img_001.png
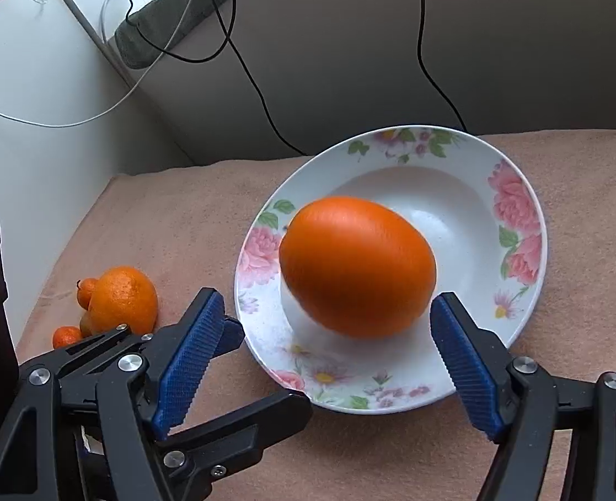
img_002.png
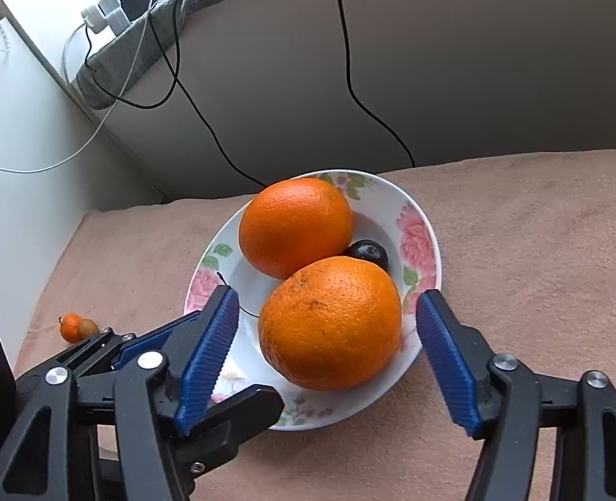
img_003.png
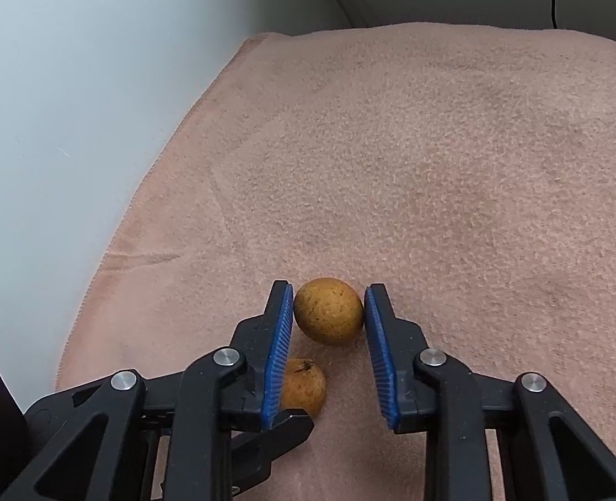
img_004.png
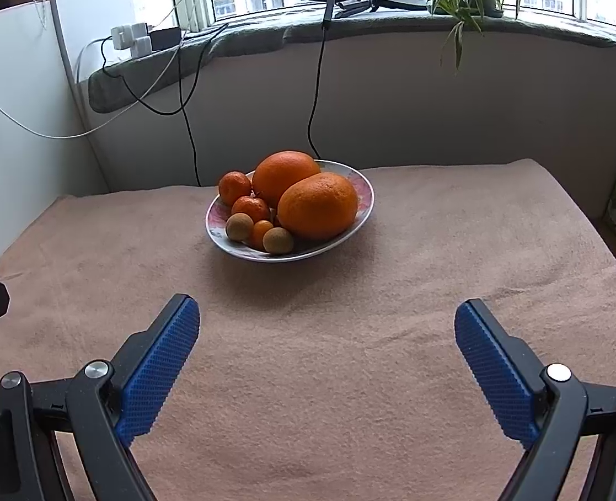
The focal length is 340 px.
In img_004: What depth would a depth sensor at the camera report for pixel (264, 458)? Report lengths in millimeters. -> 187
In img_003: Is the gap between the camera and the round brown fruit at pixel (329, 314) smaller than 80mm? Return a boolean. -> False
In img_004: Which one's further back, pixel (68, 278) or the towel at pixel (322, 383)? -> pixel (68, 278)
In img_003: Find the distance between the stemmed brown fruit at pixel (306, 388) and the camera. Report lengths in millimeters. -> 120
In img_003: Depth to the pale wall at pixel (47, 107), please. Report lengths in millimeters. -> 177
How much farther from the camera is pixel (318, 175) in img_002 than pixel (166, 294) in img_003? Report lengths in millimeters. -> 43
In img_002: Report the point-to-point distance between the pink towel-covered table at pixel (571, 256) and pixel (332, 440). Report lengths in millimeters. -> 176
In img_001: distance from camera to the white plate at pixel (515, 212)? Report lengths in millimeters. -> 151
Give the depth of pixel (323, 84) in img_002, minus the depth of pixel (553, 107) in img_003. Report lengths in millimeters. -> 232
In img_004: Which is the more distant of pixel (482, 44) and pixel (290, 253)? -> pixel (482, 44)
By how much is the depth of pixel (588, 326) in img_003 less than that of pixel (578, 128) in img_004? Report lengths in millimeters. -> 395
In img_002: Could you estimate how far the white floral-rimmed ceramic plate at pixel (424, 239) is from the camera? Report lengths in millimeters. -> 182
